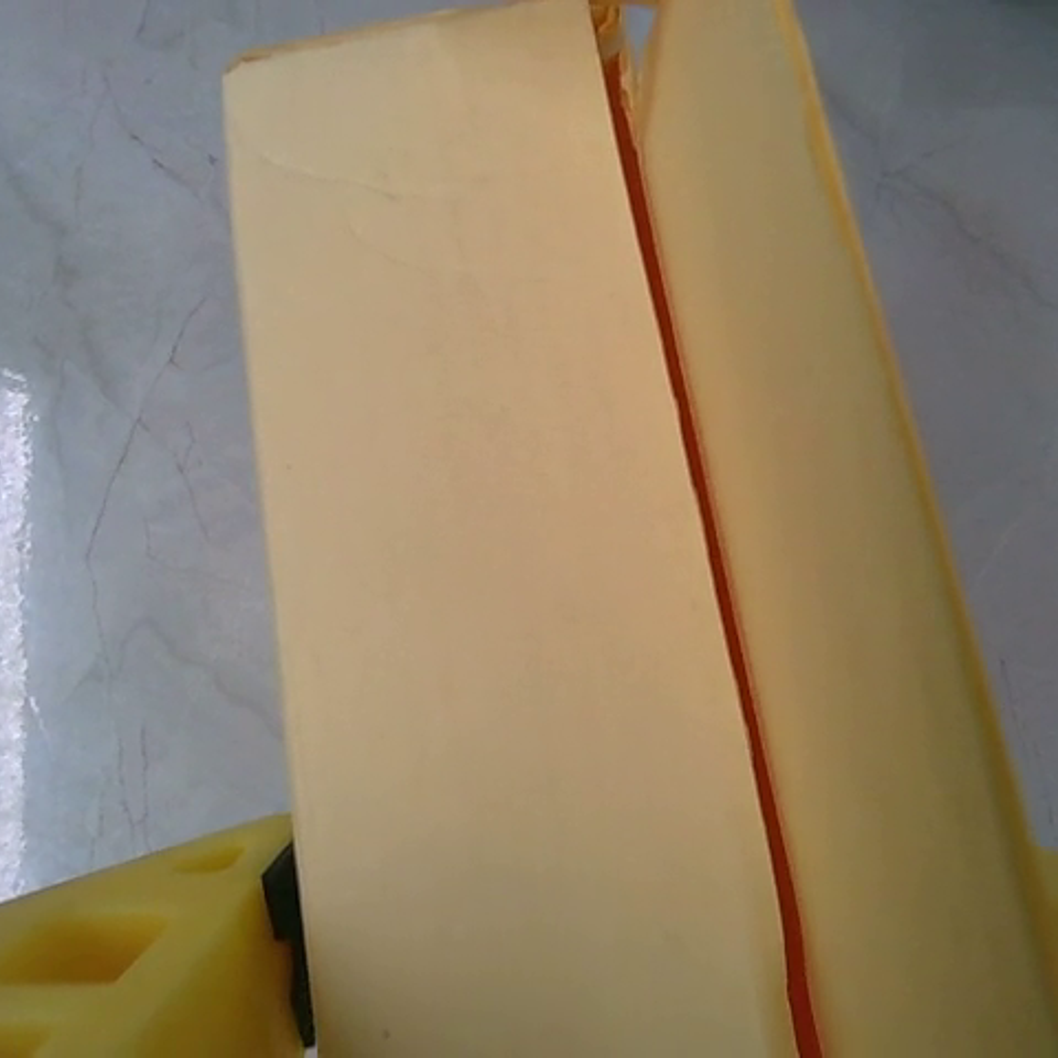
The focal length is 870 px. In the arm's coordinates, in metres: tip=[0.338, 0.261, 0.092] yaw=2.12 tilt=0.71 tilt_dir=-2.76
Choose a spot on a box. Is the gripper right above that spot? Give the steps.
Box: pixel (516, 574)
Spot straight below the gripper: (585, 858)
Gap right in the picture ≈ -0.009 m
Gap up in the picture ≈ 0.026 m
Picture right, in the arm's axes = (cos(yaw), sin(yaw)) = (cos(2.12), sin(2.12)) = (-0.522, 0.853)
Picture up, in the arm's axes = (-sin(yaw), cos(yaw)) = (-0.853, -0.522)
Move = gap right × picture right + gap up × picture up = -0.009 × (-0.522, 0.853) + 0.026 × (-0.853, -0.522) = (-0.017, -0.021) m
Target = tip + move = (0.338, 0.261) + (-0.017, -0.021) = (0.321, 0.240) m
Distance to move = √((-0.017)² + (-0.021)²) = 0.027 m
Lined up (within 0.02 m)? 0.027 ≥ 0.02, so no
